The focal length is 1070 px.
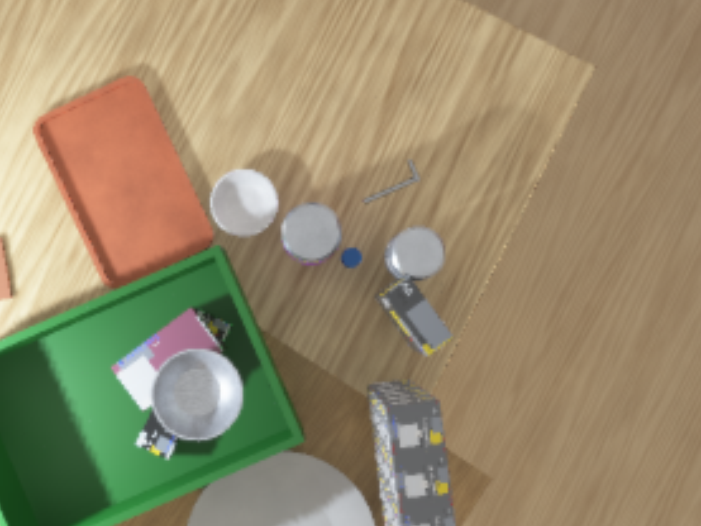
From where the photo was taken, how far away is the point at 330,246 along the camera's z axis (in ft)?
4.30

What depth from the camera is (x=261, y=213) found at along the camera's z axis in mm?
1411

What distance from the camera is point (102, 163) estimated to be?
140.5 centimetres

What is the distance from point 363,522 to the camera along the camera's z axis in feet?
4.58

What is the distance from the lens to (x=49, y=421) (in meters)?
1.39

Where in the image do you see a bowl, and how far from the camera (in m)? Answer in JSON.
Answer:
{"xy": [196, 395], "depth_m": 1.328}

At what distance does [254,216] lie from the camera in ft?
4.63

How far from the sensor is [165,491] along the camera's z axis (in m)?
1.29

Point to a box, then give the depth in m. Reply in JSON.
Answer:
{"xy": [413, 317], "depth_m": 1.248}

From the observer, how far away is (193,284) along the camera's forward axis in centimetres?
140.4
